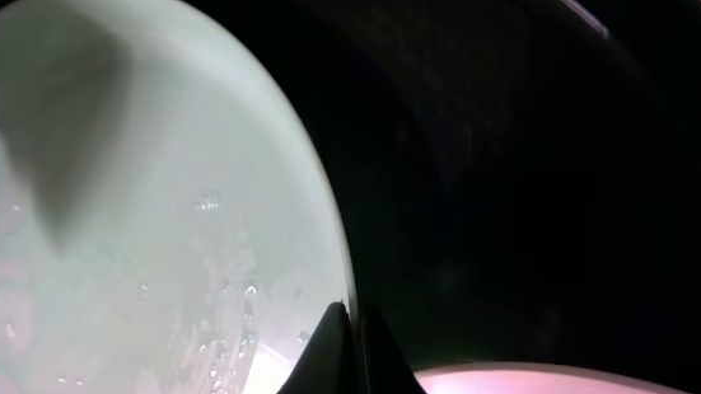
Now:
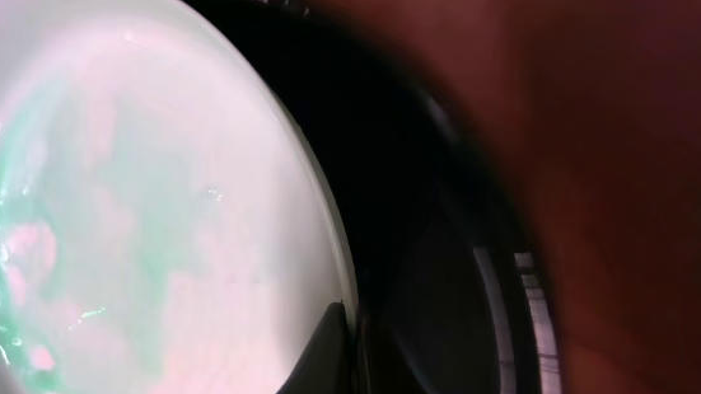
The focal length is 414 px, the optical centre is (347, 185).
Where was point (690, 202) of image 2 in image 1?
out of view
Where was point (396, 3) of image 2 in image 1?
out of view
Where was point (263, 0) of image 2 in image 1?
out of view
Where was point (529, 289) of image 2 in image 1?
out of view
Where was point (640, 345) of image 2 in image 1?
out of view
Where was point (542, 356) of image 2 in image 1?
out of view
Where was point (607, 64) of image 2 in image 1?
out of view
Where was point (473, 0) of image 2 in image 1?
out of view
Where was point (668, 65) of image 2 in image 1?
out of view
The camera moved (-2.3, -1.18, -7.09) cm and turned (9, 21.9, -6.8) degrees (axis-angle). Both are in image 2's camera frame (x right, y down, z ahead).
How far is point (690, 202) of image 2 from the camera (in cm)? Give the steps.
Match in image 1: out of view, so can't triangulate
Depth ≈ 19.5 cm
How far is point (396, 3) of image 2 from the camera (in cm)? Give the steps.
Match in image 1: out of view, so can't triangulate
Depth ≈ 19.5 cm
